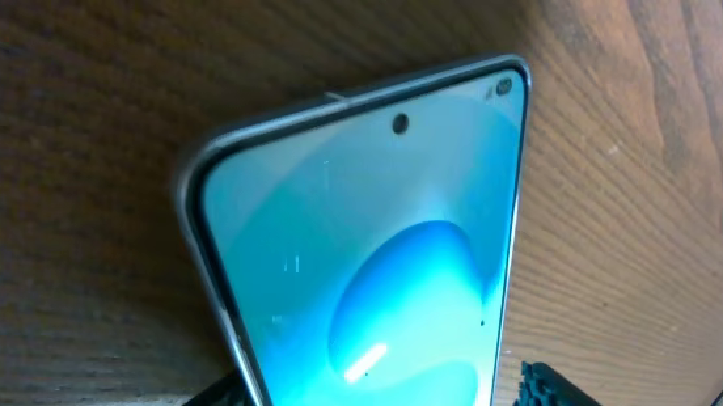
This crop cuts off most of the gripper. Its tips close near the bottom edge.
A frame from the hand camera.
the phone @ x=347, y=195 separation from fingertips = 49 mm
